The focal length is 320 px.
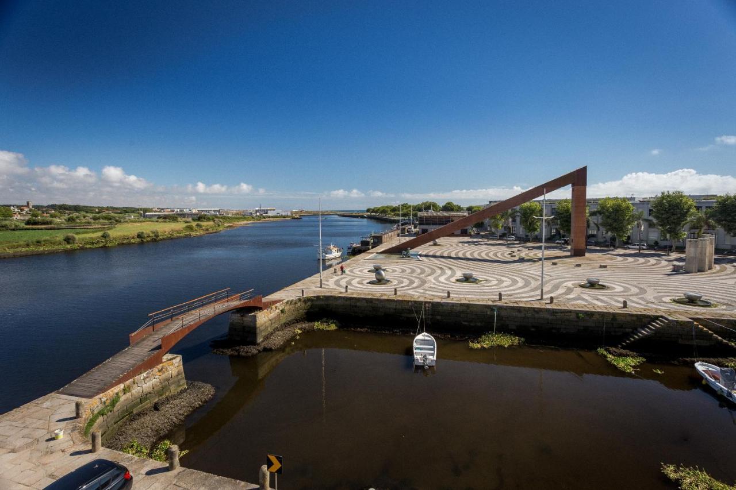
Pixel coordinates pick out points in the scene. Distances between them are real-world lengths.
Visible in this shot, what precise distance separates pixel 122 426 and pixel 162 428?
5.41 ft

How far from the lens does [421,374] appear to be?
21.3 meters

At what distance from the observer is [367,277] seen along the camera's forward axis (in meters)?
39.2

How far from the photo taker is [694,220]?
47562 millimetres

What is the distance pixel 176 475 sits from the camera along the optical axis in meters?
10.8

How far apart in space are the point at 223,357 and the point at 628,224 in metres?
63.3

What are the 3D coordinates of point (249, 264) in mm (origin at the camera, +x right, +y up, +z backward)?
(-22757, -3765, -62562)

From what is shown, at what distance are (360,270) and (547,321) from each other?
23.6 meters

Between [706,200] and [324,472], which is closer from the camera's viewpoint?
[324,472]

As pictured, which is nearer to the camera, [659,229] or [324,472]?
[324,472]

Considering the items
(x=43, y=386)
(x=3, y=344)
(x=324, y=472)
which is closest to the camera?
(x=324, y=472)

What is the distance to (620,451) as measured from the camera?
1451cm

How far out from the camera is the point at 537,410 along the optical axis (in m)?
17.5

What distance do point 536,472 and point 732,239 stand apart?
64.9 m

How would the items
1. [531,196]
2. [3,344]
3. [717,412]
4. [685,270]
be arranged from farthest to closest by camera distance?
[531,196] → [685,270] → [3,344] → [717,412]

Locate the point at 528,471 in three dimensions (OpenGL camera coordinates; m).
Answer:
(6.60, -9.34, -13.40)

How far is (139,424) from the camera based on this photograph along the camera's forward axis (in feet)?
51.2

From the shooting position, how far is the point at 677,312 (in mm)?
24719

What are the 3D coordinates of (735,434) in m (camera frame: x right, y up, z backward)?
(17.59, -9.08, -15.54)

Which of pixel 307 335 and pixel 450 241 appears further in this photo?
pixel 450 241

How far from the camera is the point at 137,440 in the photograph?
1453cm

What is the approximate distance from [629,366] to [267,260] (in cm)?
5969

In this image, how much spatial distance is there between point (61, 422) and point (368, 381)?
47.3 feet
